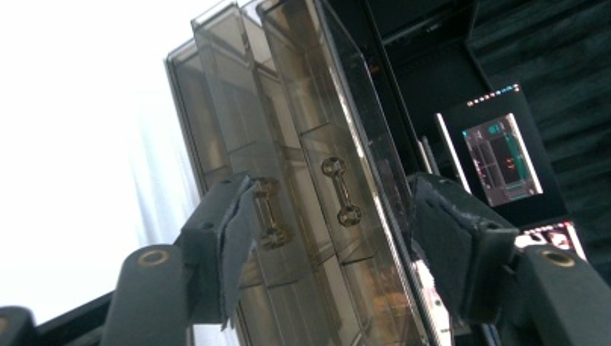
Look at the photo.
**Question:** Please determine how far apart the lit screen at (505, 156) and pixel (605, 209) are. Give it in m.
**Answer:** 0.66

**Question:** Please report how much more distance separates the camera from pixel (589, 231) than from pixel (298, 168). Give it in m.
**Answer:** 1.49

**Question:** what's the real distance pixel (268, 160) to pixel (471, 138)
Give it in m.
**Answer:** 1.58

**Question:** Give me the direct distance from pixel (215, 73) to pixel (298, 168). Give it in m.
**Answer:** 0.08

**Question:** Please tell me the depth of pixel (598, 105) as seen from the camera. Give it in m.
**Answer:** 1.65

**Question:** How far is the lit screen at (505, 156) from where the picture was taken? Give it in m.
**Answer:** 1.48

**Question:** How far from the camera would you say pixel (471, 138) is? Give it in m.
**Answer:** 1.54

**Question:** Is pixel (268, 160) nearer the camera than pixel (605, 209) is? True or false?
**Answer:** true

